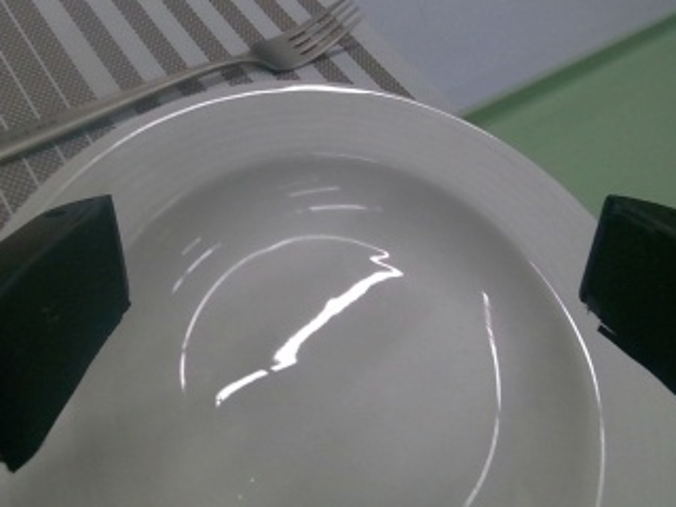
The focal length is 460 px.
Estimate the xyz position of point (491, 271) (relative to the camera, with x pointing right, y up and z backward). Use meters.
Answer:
(0.057, -0.007, -0.174)

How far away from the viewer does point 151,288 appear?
147 millimetres

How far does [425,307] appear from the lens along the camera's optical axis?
17.3 centimetres

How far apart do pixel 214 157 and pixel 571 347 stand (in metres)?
0.138

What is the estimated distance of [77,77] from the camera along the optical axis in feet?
0.650

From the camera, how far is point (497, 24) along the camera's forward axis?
285 millimetres

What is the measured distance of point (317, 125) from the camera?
0.566ft

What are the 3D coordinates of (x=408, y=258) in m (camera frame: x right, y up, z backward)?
(0.028, -0.002, -0.180)

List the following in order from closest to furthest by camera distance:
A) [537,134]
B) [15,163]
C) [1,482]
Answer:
[1,482], [15,163], [537,134]

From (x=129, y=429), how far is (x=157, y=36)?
184 millimetres

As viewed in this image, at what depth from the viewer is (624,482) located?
0.134m

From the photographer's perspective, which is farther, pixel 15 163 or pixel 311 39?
pixel 311 39

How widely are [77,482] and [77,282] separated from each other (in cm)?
7.2

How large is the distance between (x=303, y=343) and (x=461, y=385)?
5.7 cm

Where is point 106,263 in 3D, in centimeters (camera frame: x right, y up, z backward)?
(-4.0, -0.2, -7.8)

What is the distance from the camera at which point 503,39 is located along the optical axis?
278 mm

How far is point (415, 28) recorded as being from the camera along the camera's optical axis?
26.6 cm

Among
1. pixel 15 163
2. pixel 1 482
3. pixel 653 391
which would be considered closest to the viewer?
pixel 1 482

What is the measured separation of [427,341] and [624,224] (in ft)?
0.319

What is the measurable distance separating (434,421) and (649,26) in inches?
11.88

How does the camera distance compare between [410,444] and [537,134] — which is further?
[537,134]

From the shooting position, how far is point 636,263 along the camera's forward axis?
77 millimetres

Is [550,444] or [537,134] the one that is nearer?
[550,444]
